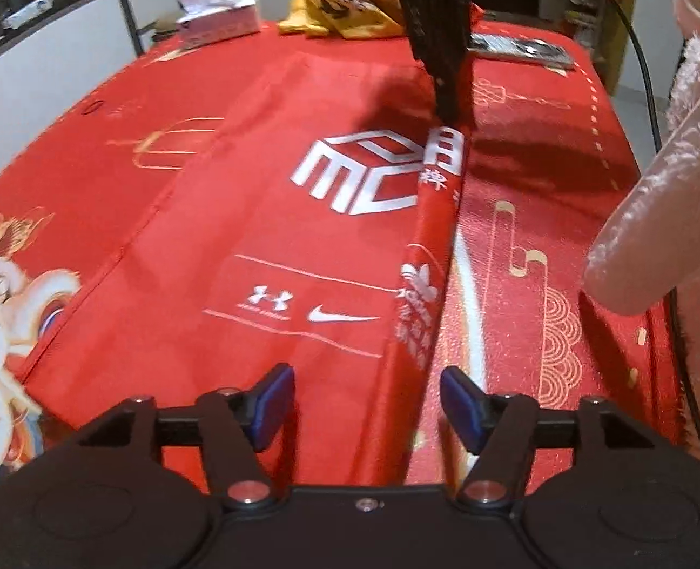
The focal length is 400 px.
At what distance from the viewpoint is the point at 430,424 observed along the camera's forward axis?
0.532 ft

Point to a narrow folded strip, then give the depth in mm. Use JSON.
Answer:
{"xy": [429, 261], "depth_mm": 197}

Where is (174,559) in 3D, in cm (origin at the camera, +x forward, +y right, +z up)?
(4.2, -2.5, -3.8)

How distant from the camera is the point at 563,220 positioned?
23.0cm

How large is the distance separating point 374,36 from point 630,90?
6.774 feet

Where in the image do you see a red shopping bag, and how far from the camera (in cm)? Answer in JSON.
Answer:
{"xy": [269, 228], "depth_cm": 24.1}

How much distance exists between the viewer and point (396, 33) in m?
0.47

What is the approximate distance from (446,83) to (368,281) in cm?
15.9

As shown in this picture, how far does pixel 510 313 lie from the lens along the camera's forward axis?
0.19 metres

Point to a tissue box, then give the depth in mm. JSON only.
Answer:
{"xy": [220, 15], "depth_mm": 526}

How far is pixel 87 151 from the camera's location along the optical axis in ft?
1.24

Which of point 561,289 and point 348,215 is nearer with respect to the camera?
point 561,289

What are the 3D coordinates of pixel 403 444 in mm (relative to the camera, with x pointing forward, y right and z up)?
(151, 21, -64)

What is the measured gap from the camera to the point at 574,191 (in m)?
0.25

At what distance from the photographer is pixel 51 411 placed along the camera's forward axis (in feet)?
0.50

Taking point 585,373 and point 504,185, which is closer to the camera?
point 585,373

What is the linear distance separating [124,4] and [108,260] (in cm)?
158.4

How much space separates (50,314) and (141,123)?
10.44 inches

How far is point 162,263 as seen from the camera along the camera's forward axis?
0.22 metres

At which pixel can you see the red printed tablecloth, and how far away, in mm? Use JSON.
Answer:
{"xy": [544, 228], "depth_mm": 227}

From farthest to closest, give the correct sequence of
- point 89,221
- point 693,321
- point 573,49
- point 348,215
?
point 573,49 > point 89,221 > point 348,215 > point 693,321
